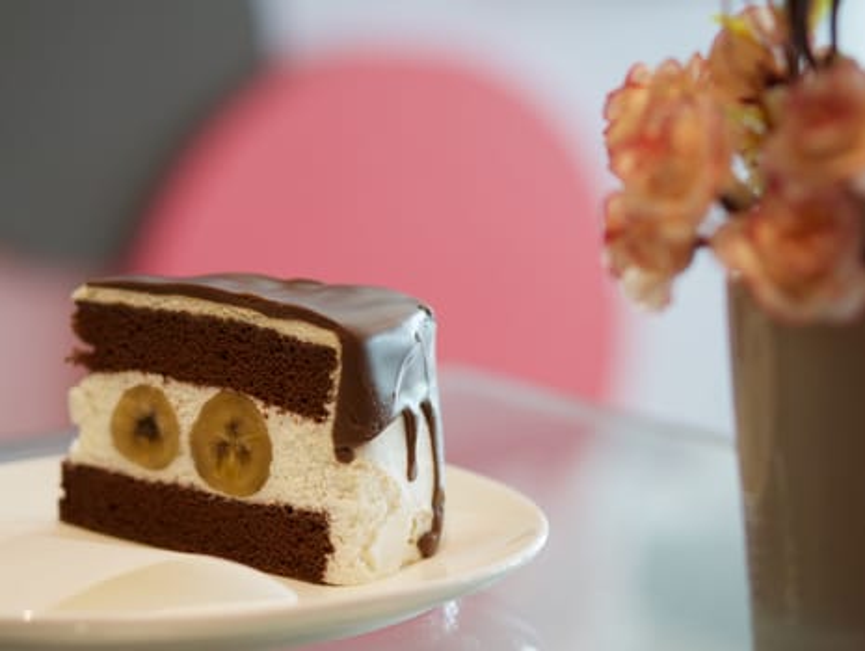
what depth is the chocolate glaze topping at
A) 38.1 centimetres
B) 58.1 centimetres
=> B
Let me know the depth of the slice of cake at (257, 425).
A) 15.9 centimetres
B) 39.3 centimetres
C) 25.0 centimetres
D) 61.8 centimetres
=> D
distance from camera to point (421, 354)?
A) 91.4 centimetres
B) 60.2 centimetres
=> B
